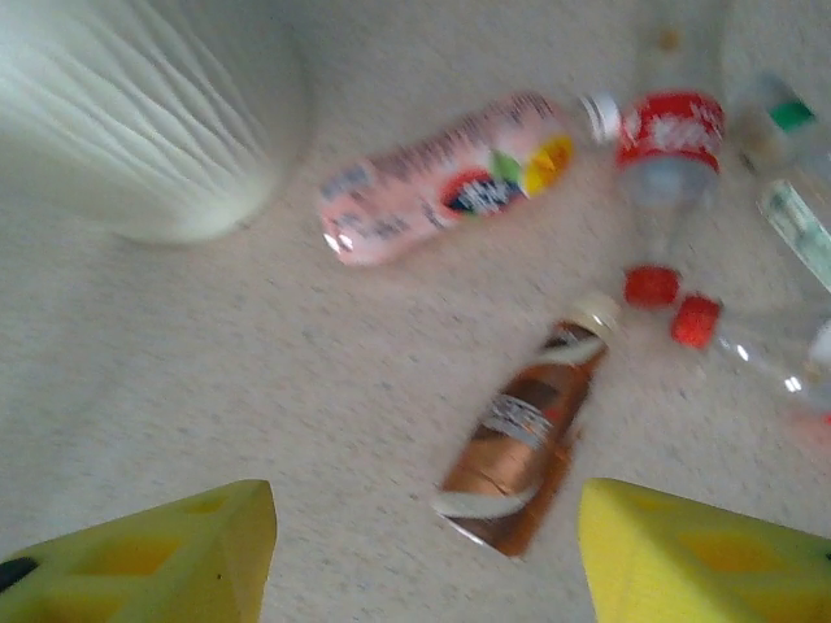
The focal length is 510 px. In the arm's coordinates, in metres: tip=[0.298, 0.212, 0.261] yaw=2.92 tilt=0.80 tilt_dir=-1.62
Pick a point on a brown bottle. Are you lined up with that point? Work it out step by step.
Brown bottle: pixel (521, 435)
Where the gripper would land if lowered straight down: (485, 492)
Gap right in the image ≈ 0.021 m
Gap up in the image ≈ 0.029 m
Image right, in the arm's axes = (cos(yaw), sin(yaw)) = (cos(2.92), sin(2.92)) = (-0.976, 0.220)
Image up, in the arm's axes = (-sin(yaw), cos(yaw)) = (-0.220, -0.976)
Move = gap right × image right + gap up × image up = 0.021 × (-0.976, 0.220) + 0.029 × (-0.220, -0.976) = (-0.027, -0.024) m
Target = tip + move = (0.298, 0.212) + (-0.027, -0.024) = (0.271, 0.188) m
Length of the move = √((-0.027)² + (-0.024)²) = 0.036 m
Lined up (within 0.02 m)? 0.036 ≥ 0.02, so no
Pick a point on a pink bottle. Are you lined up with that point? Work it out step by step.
Pink bottle: pixel (442, 183)
Where the gripper would land if lowered straight down: (485, 492)
Gap right in the image ≈ -0.017 m
Gap up in the image ≈ 0.186 m
Image right, in the arm's axes = (cos(yaw), sin(yaw)) = (cos(2.92), sin(2.92)) = (-0.976, 0.220)
Image up, in the arm's axes = (-sin(yaw), cos(yaw)) = (-0.220, -0.976)
Move = gap right × image right + gap up × image up = -0.017 × (-0.976, 0.220) + 0.186 × (-0.220, -0.976) = (-0.024, -0.185) m
Target = tip + move = (0.298, 0.212) + (-0.024, -0.185) = (0.274, 0.027) m
Length of the move = √((-0.024)² + (-0.185)²) = 0.187 m
Lined up (within 0.02 m)? 0.187 ≥ 0.02, so no
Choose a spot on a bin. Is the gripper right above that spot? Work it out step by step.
Bin: pixel (143, 117)
Where the gripper would land if lowered straight down: (485, 492)
Gap right in the image ≈ -0.170 m
Gap up in the image ≈ 0.196 m
Image right, in the arm's axes = (cos(yaw), sin(yaw)) = (cos(2.92), sin(2.92)) = (-0.976, 0.220)
Image up, in the arm's axes = (-sin(yaw), cos(yaw)) = (-0.220, -0.976)
Move = gap right × image right + gap up × image up = -0.170 × (-0.976, 0.220) + 0.196 × (-0.220, -0.976) = (0.123, -0.229) m
Target = tip + move = (0.298, 0.212) + (0.123, -0.229) = (0.421, -0.017) m
Length of the move = √(0.123² + (-0.229)²) = 0.260 m
Lined up (within 0.02 m)? 0.260 ≥ 0.02, so no
